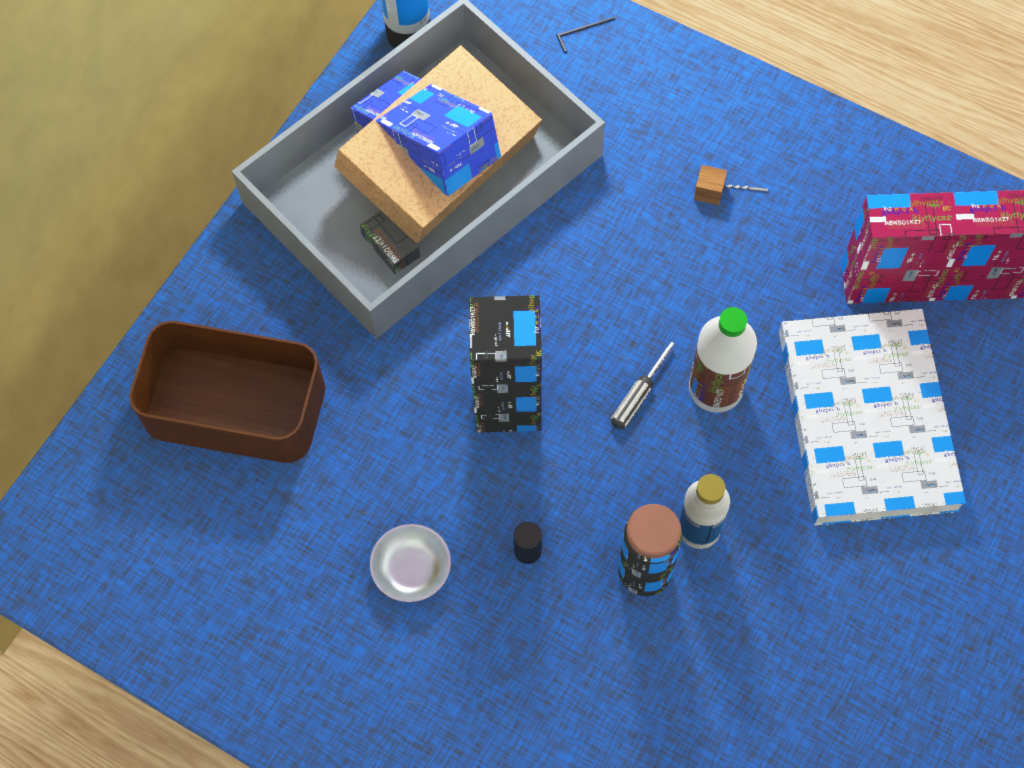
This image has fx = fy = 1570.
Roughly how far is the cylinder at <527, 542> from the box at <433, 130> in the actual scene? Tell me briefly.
roughly 0.51 m

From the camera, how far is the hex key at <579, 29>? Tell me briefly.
Its depth is about 2.07 m.

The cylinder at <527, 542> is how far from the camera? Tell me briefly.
The cylinder at <527, 542> sits about 1.73 m away.

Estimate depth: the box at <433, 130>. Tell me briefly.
Close to 1.88 m.

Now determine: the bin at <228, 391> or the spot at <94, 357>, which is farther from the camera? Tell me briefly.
I think the spot at <94, 357>.

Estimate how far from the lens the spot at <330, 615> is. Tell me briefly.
The camera is 1.76 m from the spot at <330, 615>.

